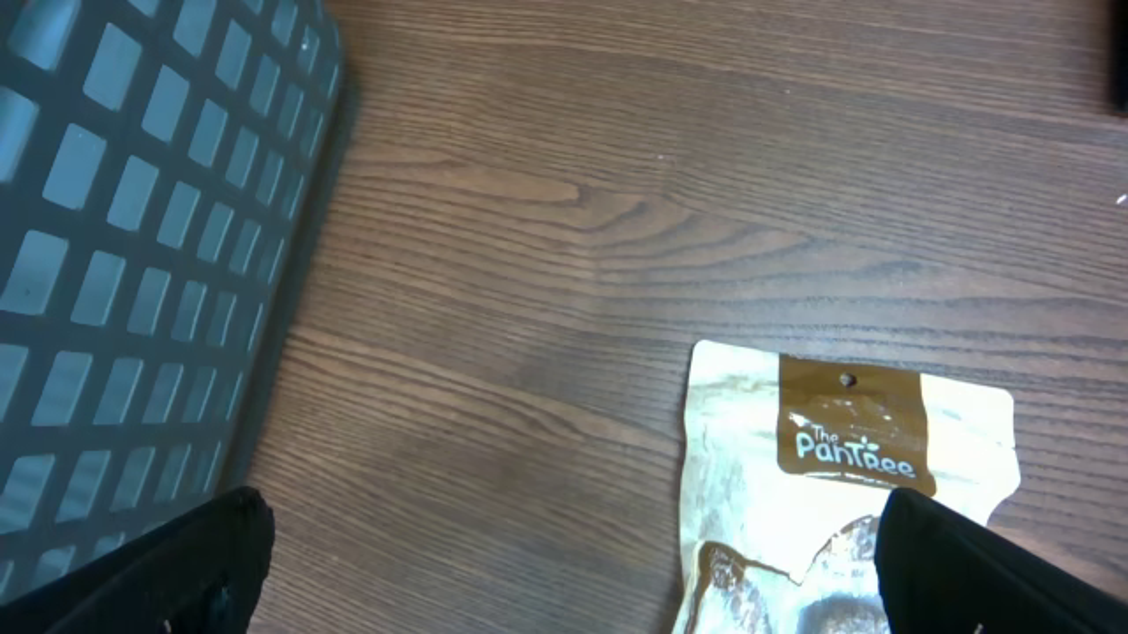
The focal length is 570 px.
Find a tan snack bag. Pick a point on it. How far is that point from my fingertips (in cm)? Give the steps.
Where the fingertips would meet: pixel (562, 521), depth ≈ 9.5 cm
Tan snack bag: pixel (816, 434), depth ≈ 28.2 cm
Ahead = object depth - fingertip depth = 28.2 - 9.5 = 18.7 cm
Right of the fingertips ≈ 12.4 cm
Down from the fingertips ≈ 2.3 cm
Distance = √(ahead² + right² + down²) = √(18.7² + 12.4² + 2.3²) = 22.6 cm
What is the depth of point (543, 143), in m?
0.34
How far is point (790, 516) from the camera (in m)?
0.28
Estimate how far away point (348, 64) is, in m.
0.38
